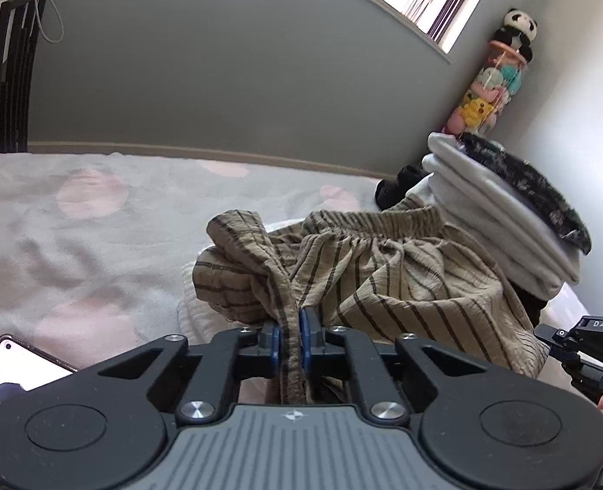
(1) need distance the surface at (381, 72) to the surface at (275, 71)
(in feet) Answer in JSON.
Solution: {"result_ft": 1.8}
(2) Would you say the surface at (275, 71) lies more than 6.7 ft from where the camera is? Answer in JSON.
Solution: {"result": false}
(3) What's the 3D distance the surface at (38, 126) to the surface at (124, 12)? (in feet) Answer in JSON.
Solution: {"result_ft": 1.5}
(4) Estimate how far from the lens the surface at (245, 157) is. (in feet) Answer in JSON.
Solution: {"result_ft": 4.3}
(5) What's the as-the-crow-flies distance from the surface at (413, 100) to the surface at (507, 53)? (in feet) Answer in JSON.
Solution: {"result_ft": 2.4}
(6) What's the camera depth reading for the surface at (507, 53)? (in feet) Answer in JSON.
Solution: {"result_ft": 4.4}
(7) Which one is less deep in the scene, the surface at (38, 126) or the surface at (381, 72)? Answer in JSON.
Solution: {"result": "surface at (38, 126)"}
